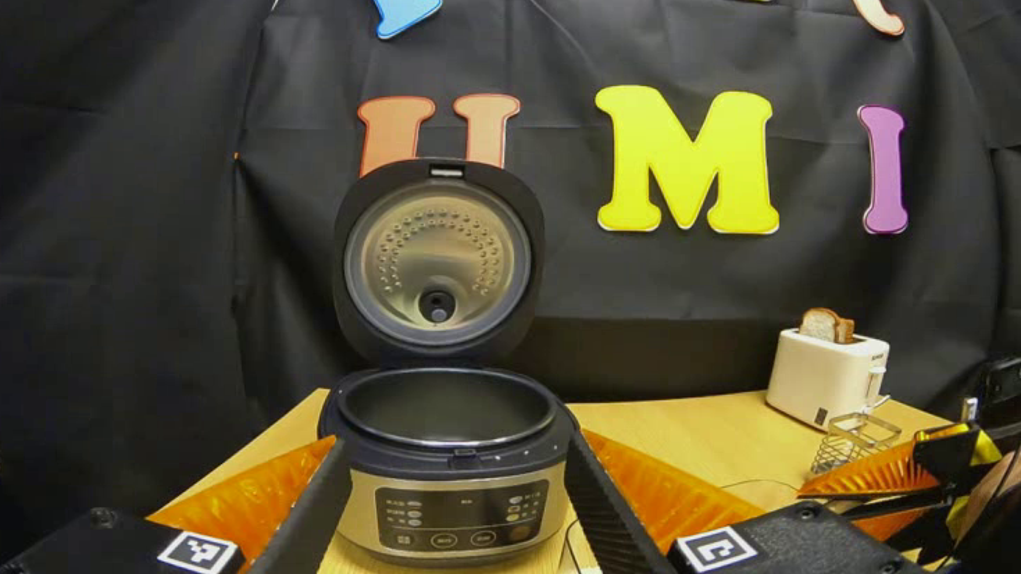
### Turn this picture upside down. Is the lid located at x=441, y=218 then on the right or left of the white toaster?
right

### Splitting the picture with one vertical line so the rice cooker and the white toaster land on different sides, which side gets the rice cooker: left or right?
left

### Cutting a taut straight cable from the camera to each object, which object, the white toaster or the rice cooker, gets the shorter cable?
the rice cooker

